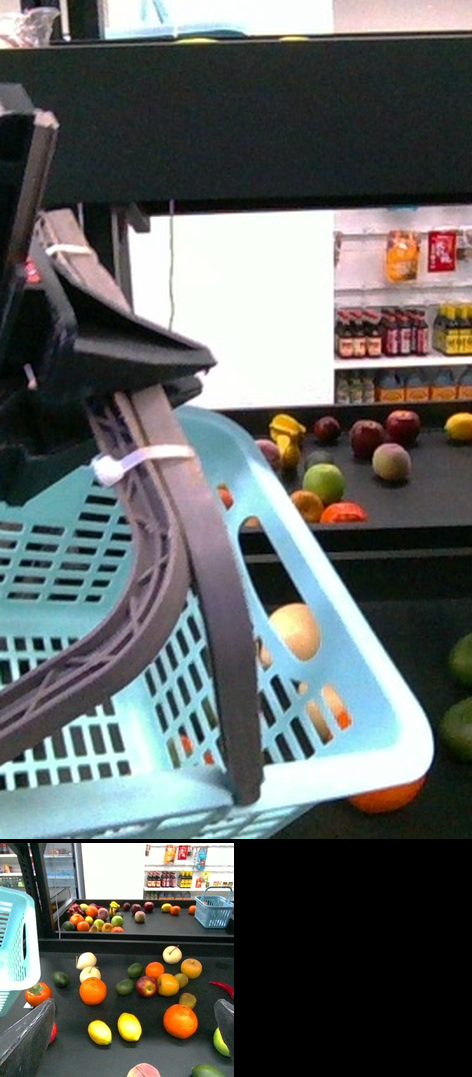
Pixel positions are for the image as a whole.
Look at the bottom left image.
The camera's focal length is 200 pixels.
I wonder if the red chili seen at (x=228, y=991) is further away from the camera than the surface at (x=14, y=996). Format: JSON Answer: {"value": true}
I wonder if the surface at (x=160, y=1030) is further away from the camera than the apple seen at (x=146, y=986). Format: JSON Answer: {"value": false}
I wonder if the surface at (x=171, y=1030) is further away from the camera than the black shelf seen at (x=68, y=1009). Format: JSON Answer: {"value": false}
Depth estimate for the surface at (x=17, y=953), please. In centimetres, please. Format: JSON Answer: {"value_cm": 47.8}
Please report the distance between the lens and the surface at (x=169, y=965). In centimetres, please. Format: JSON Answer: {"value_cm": 97.0}
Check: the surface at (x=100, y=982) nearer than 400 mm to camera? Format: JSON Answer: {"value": false}
